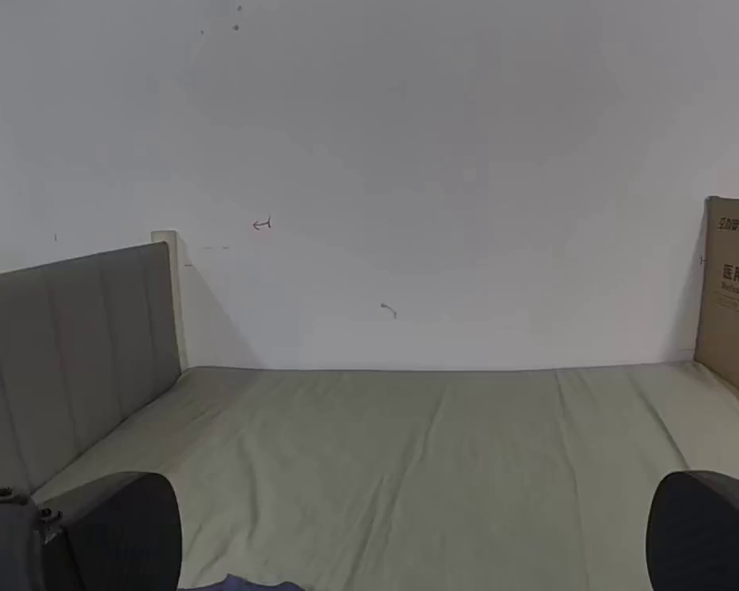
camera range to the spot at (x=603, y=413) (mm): 861
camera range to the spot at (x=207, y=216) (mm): 1162
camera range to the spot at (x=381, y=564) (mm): 502
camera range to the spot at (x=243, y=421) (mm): 900
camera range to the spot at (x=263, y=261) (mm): 1173
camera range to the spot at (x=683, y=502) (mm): 70
